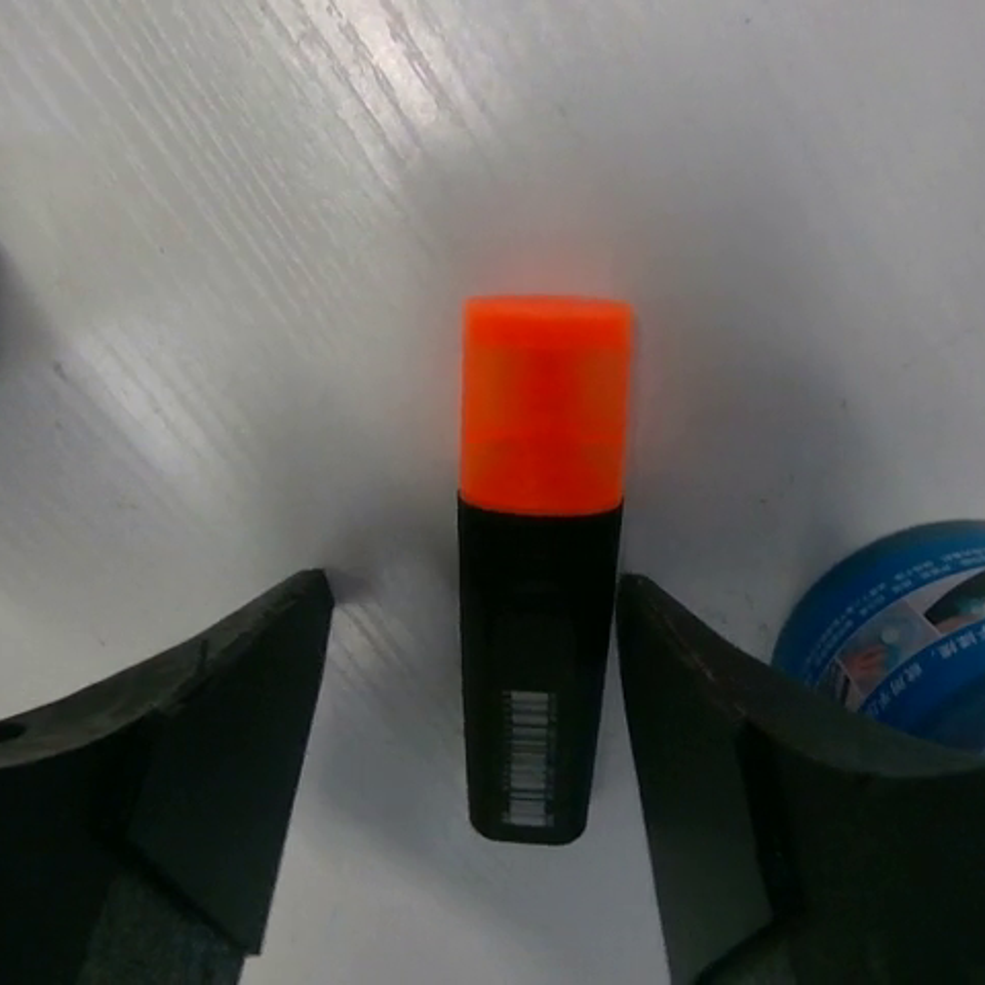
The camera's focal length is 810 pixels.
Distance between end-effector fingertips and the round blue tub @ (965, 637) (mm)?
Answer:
81
